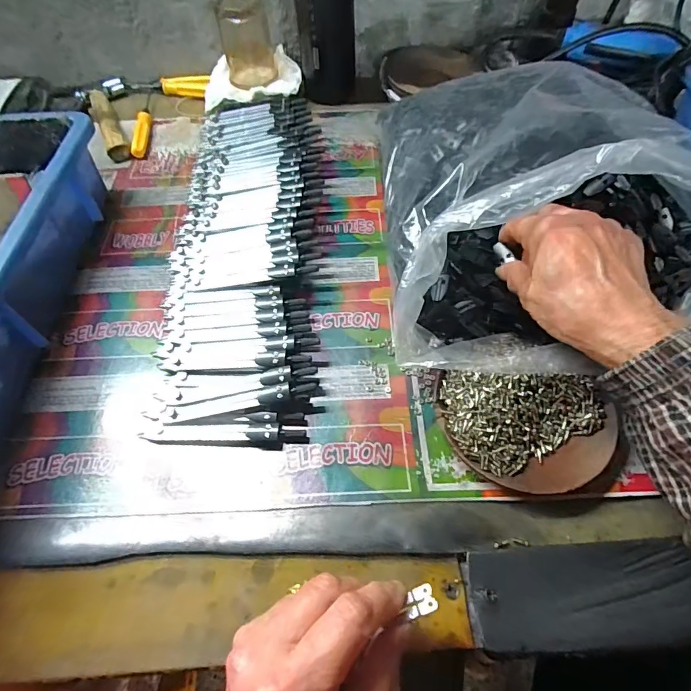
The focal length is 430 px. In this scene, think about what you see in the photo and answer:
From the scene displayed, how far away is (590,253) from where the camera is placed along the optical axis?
248 mm

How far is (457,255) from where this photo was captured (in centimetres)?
33.8

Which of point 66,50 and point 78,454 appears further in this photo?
point 66,50

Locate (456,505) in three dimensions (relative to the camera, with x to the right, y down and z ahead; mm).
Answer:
(70, 101, 268)

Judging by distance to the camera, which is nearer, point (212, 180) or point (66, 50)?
point (212, 180)

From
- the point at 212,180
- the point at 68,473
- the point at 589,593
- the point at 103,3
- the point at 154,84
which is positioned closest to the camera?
the point at 589,593

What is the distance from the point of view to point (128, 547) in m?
0.26

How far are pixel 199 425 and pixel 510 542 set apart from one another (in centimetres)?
21.6

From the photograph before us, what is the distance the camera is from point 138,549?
0.853 feet

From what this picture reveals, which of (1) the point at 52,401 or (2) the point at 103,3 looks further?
(2) the point at 103,3

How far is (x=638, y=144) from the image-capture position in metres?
0.24

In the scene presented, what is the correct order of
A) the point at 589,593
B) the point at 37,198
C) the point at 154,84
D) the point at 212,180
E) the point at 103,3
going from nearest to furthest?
the point at 589,593 → the point at 37,198 → the point at 212,180 → the point at 103,3 → the point at 154,84

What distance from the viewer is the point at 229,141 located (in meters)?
0.46

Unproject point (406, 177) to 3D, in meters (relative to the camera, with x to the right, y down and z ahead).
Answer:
(0.051, -0.140, 0.356)

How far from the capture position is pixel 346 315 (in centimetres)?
35.5

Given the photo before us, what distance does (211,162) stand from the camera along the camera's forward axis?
1.469 ft

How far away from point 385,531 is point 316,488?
51 millimetres

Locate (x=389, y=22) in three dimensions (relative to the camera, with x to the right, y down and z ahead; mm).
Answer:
(53, -389, 511)

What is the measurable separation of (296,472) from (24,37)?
589mm

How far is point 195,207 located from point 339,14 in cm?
26.5

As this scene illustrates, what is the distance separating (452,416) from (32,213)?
341 millimetres

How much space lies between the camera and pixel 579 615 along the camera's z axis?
0.23m

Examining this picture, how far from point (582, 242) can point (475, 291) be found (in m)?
0.10
